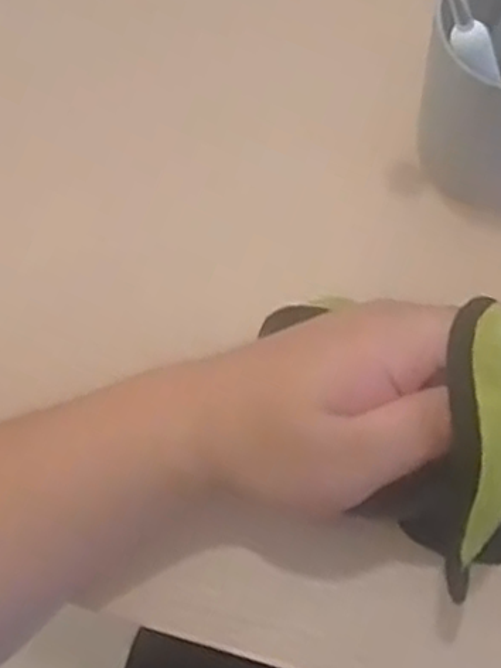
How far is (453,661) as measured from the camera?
0.35 m

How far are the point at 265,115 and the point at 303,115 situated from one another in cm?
2.7

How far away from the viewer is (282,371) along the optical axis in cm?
28.8

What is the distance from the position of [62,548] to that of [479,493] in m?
0.15

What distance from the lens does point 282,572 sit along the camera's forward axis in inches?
14.19

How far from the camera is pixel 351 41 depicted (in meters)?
0.52

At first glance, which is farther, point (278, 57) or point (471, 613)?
point (278, 57)

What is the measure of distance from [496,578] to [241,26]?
1.140 ft

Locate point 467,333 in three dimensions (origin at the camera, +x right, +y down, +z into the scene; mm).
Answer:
(72, -1, 272)

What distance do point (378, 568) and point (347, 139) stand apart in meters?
0.30

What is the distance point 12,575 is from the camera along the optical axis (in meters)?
0.32

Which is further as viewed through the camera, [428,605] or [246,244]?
[246,244]

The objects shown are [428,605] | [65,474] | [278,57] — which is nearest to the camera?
[65,474]

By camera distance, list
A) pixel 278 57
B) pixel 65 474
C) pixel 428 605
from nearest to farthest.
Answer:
pixel 65 474, pixel 428 605, pixel 278 57

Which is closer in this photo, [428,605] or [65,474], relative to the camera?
[65,474]

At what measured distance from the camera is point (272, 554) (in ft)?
1.18

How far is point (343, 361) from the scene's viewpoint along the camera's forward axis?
281 mm

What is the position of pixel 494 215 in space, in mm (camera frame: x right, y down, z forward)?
(122, -59, 401)

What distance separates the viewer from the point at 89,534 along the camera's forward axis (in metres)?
0.33

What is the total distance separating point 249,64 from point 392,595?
0.33 metres

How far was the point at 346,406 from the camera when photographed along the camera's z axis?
0.28m

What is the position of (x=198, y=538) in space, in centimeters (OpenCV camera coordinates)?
(-2.0, 8.0, 35.9)
